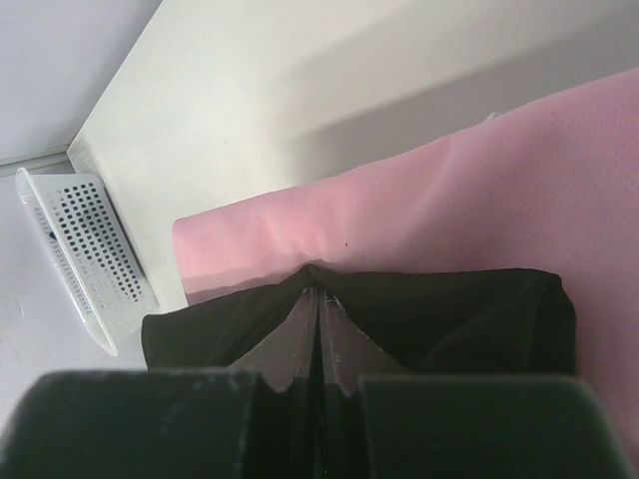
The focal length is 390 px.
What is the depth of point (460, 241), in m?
0.151
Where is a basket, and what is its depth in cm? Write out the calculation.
Pixel: (70, 209)
Opposite edges: (53, 174), (132, 331)
Apparent size = sqrt((132 - 53)^2 + (331 - 174)^2) = 176 px
Actual size: about 29.2 cm
Distance from the camera = focal length * actual size / apparent size = 390 * 29.2 / 176 = 64.7 cm
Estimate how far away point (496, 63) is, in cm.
18.9
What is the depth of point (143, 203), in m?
0.596
